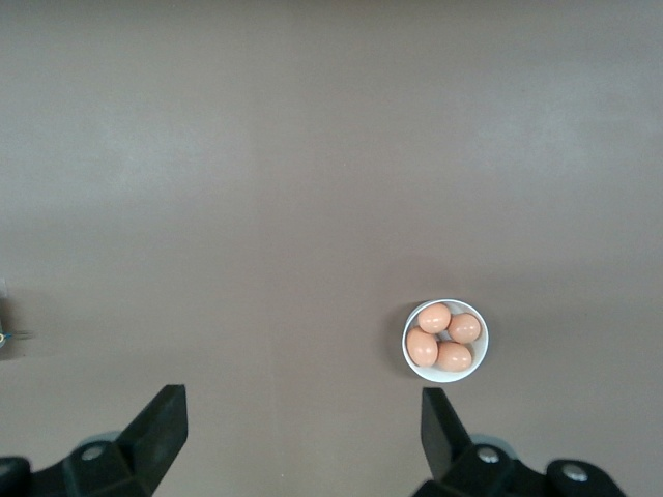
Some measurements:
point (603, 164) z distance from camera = 22.1 in
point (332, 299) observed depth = 23.0 in
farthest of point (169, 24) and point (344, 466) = point (344, 466)
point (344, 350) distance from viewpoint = 23.4 in
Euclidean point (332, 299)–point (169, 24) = 17.2 in
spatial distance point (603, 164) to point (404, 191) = 11.2 in
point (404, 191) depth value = 22.2 in
